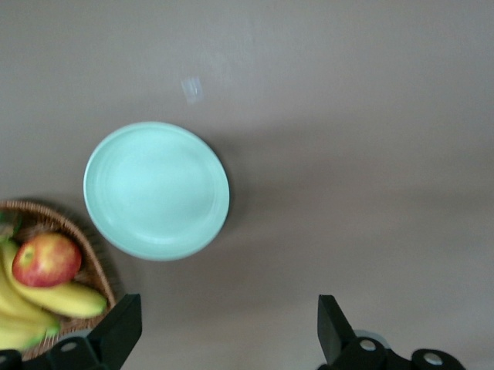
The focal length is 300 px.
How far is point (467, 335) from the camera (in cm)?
55.9
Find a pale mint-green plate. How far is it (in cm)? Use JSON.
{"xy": [157, 193], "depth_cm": 43.6}
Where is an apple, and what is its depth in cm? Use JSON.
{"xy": [47, 261], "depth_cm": 38.4}
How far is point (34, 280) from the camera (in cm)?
38.4
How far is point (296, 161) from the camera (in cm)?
43.9
